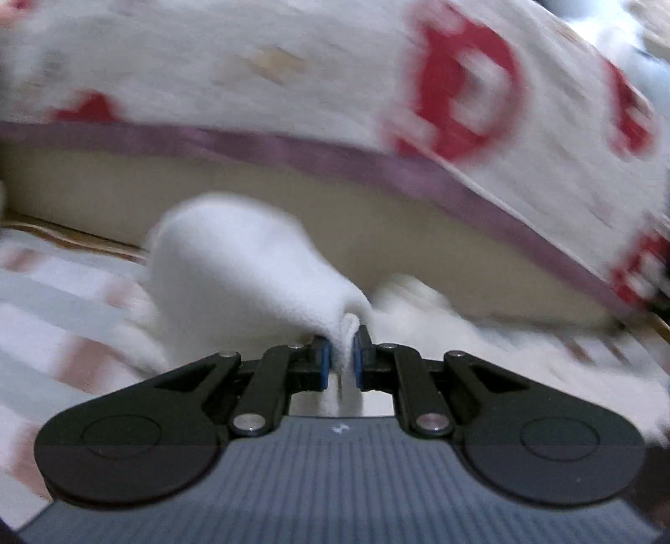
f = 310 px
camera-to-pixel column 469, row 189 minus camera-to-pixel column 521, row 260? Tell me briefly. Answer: -2.6 inches, approximately.
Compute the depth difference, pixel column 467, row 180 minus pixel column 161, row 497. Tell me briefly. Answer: Just about 12.8 inches.
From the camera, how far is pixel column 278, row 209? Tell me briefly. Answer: It's roughly 15.9 inches from the lens.
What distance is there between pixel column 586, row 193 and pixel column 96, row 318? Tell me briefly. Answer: roughly 28.3 inches
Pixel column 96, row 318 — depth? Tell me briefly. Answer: 11.8 inches from the camera.
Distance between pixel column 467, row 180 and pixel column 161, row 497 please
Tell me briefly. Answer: The distance is about 16.1 inches.
